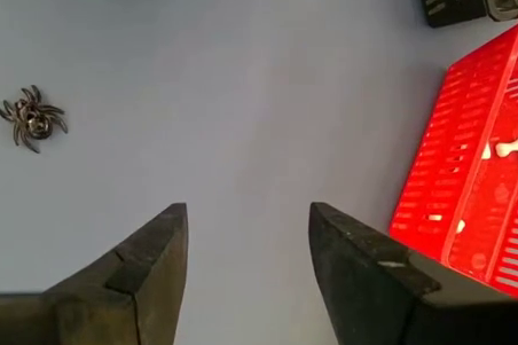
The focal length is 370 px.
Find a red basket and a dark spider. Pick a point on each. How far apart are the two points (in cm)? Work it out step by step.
Red basket: pixel (491, 196), depth ≈ 25.4 cm
Dark spider: pixel (31, 119), depth ≈ 18.8 cm
Difference across the image ≈ 28.7 cm
Depth difference = 25.4 - 18.8 = 6.6 cm
Straight-line distance = √(difference across the image² + depth difference²) = √(28.7² + 6.6²) = 29.4 cm
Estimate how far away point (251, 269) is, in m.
0.21
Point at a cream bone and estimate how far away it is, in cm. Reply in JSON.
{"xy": [517, 143], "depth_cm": 25.7}
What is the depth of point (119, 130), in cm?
20.0
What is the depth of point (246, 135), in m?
0.22
